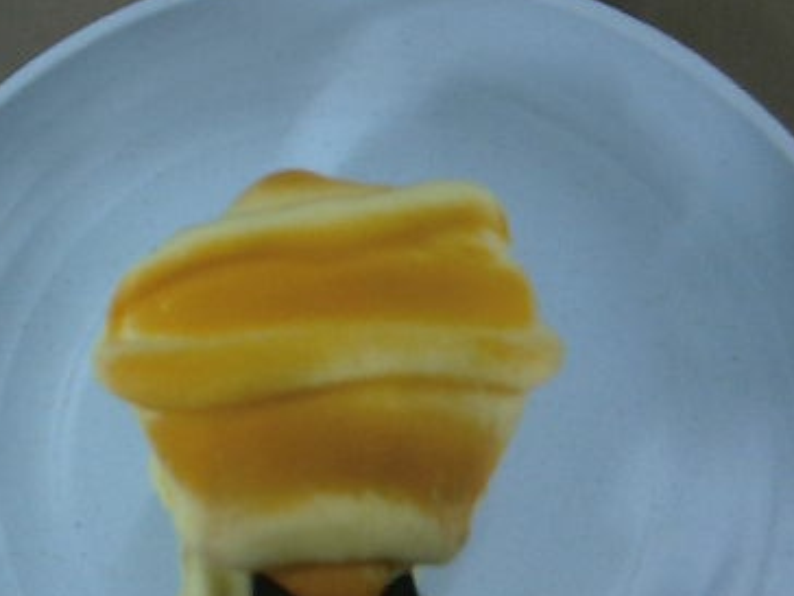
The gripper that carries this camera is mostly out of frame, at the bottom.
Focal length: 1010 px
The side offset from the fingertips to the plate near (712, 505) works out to 0.08 m to the right.
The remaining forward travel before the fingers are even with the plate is 0.04 m.
